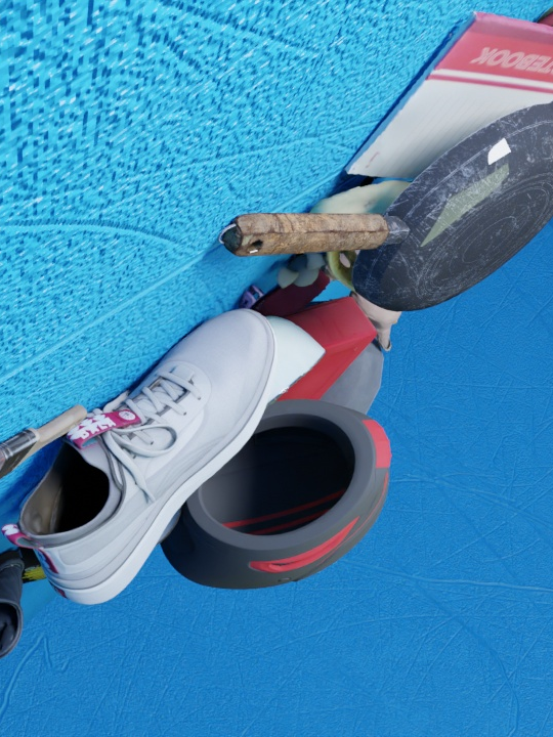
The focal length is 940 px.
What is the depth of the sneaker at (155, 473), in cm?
69.7
